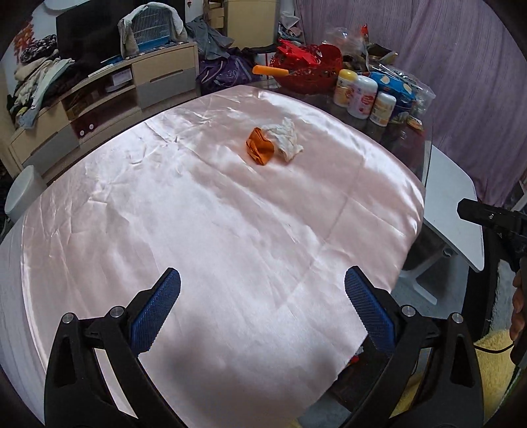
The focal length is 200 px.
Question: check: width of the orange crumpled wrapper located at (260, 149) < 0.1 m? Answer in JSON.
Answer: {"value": true}

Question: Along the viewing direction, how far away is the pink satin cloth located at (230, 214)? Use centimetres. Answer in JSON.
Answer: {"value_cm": 22.7}

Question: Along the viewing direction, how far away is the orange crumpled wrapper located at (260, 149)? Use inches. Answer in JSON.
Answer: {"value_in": 10.9}

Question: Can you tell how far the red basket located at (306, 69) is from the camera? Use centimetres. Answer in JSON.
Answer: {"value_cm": 38.3}

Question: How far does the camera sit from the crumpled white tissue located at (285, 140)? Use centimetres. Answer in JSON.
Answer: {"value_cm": 26.6}

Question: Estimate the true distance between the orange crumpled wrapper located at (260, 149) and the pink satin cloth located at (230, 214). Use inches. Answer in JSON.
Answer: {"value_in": 4.3}

